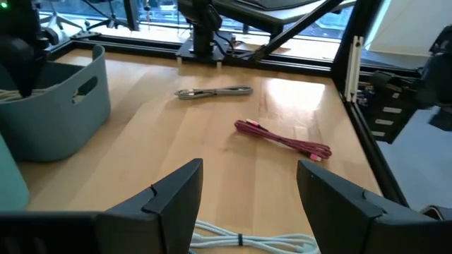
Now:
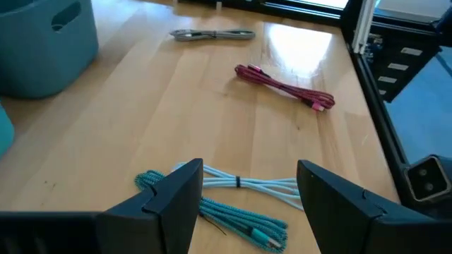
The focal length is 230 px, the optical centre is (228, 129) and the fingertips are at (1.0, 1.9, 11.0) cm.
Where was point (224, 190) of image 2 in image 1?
[227, 248]
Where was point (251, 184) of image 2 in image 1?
[253, 242]
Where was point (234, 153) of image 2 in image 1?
[235, 209]
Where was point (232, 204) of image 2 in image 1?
out of view
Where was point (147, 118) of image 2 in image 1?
[152, 175]
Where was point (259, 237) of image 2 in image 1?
out of view
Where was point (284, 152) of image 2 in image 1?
[285, 206]
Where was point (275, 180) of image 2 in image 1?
[277, 237]
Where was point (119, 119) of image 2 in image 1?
[126, 178]
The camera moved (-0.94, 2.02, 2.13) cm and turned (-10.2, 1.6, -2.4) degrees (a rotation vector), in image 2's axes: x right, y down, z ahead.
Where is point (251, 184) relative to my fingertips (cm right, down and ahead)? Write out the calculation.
Same point in image 1: (253, 242)
Lens distortion: small, but the point shifts too little to triangulate reliably
Depth ~ 26.6 cm
Right of the camera = (x - centre x) * depth / focal length = (251 - 228) * 26.6 / 230 = 2.7 cm
Down from the camera = (y - centre y) * depth / focal length = (184 - 129) * 26.6 / 230 = 6.4 cm
Offset = (right, down, depth) - fingertips = (2.7, 6.4, 26.6) - (1.0, 1.9, 11.0) = (1.7, 4.5, 15.6) cm
Is that point where the fingertips would close? no
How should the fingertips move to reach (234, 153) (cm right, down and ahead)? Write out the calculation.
Same point in image 1: (235, 209)
Lens distortion: small, but the point shifts too little to triangulate reliably
Depth ~ 29.8 cm
Right of the camera = (x - centre x) * depth / focal length = (234 - 228) * 29.8 / 230 = 0.8 cm
Down from the camera = (y - centre y) * depth / focal length = (153 - 129) * 29.8 / 230 = 3.1 cm
Offset = (right, down, depth) - fingertips = (0.8, 3.1, 29.8) - (1.0, 1.9, 11.0) = (-0.2, 1.2, 18.8) cm
Is that point where the fingertips would close? no
